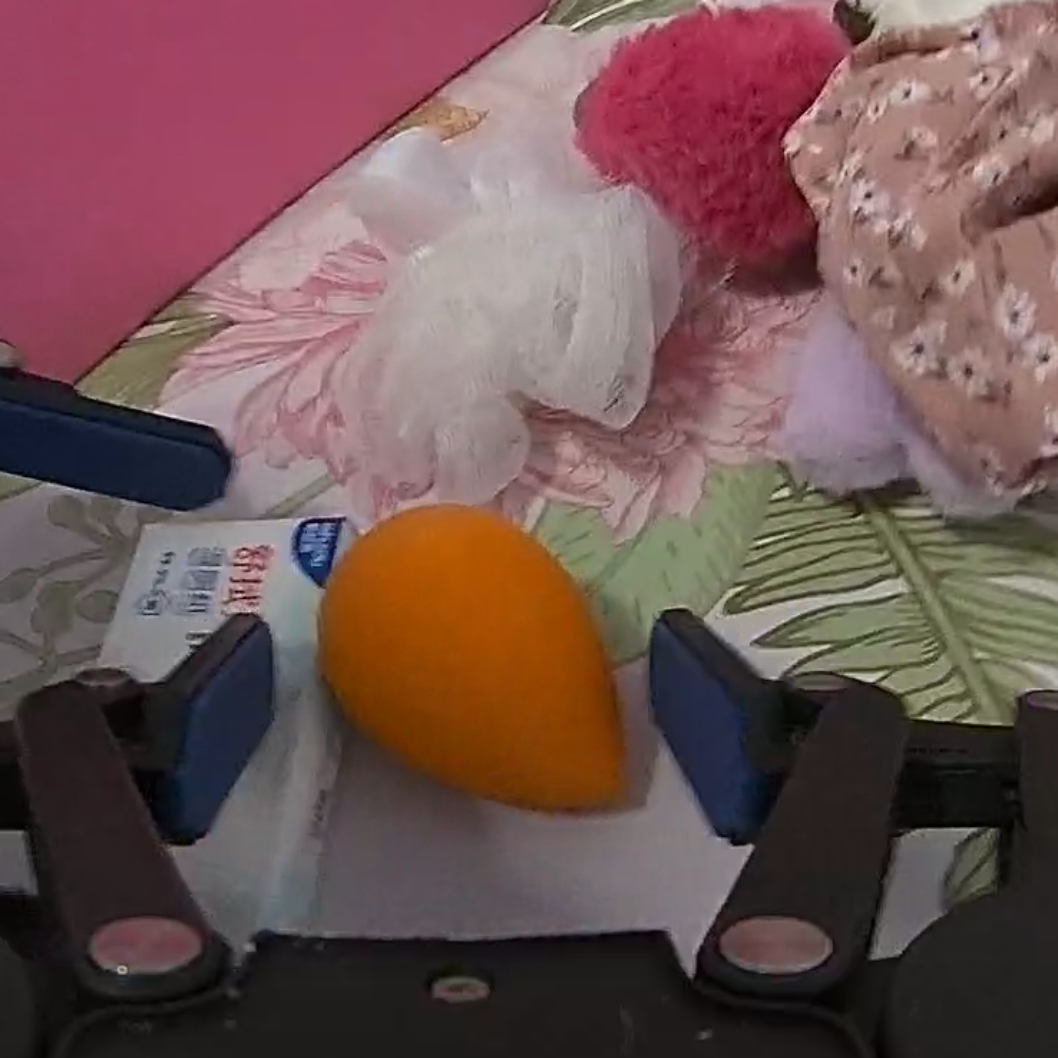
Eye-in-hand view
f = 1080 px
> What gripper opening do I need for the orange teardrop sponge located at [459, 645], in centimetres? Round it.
about 4 centimetres
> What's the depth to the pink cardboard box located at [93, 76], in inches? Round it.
about 10 inches
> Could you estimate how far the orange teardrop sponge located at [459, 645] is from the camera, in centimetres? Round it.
about 15 centimetres
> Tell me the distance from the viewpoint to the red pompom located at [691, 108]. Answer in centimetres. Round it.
about 21 centimetres
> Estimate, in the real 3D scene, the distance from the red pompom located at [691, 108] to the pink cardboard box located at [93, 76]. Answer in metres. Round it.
about 0.16 metres
